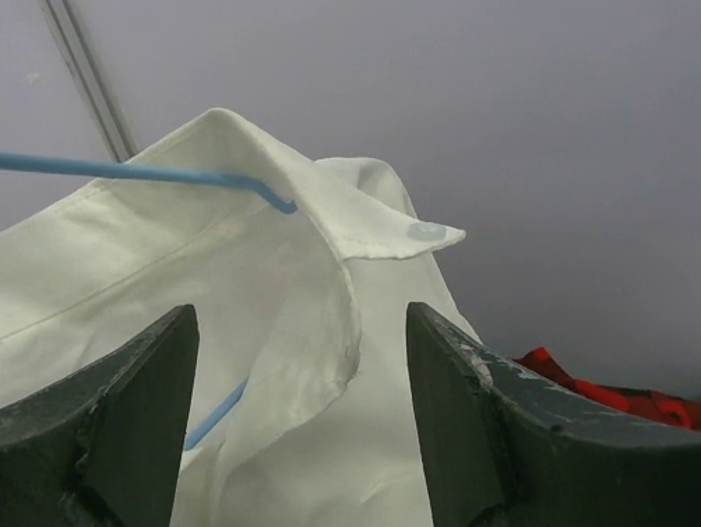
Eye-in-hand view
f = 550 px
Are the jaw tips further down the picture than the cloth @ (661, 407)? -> No
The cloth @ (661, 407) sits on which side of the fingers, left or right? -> Right
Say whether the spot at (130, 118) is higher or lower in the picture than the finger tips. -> Higher
